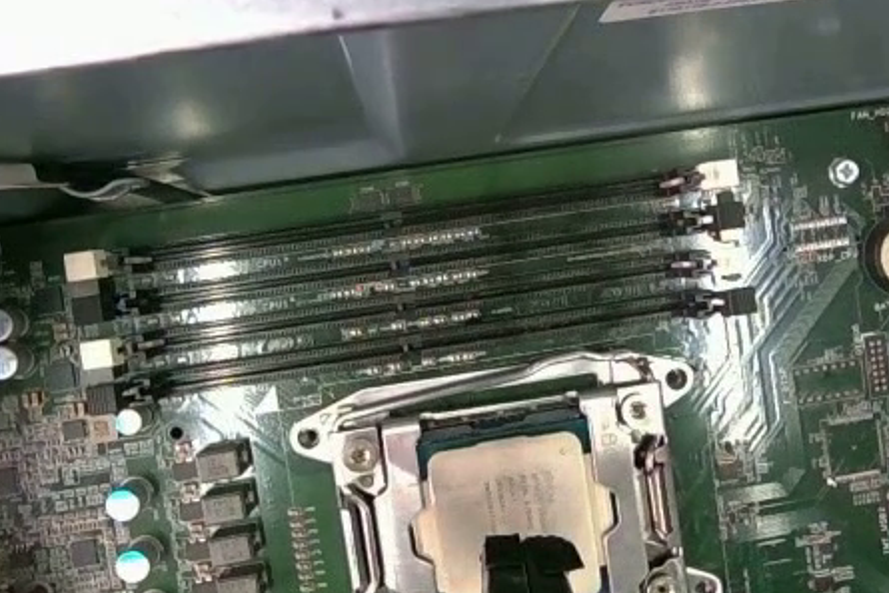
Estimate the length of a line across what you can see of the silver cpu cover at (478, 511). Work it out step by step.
True size ~ 8.2 cm
Edges: (346, 529), (672, 486)
Size in the image = sqrt((672 - 346)**2 + (529 - 486)**2) = 329 px
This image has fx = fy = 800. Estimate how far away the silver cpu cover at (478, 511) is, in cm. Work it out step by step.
Distance from the camera = focal length * true size / size in the image = 800 * 8.2 / 329 = 19.9 cm
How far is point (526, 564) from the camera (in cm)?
15.0
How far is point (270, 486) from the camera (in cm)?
19.7
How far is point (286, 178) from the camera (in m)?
0.196
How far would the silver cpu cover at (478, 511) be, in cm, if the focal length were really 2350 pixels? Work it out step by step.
Distance from the camera = focal length * true size / size in the image = 2350 * 8.2 / 329 = 58.6 cm
